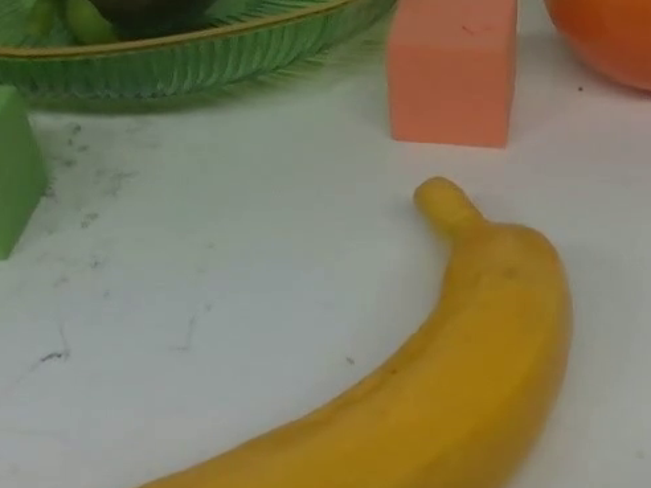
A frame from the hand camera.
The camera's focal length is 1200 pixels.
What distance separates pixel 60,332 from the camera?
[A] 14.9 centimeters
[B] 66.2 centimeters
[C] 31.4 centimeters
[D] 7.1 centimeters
C
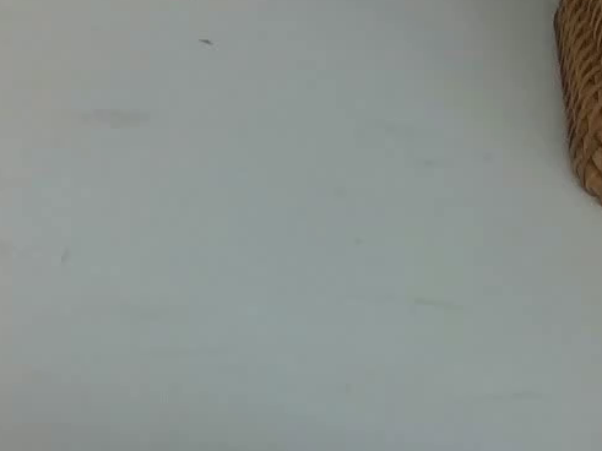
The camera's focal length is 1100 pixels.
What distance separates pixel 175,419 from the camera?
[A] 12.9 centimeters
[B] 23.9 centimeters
B
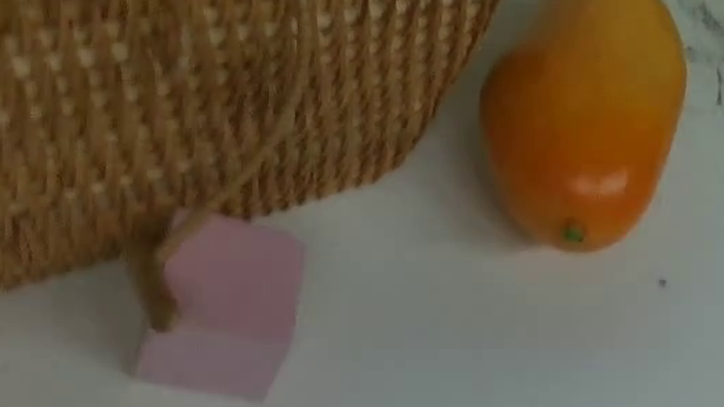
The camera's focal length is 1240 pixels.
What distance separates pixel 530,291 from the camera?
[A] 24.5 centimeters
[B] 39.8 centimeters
B
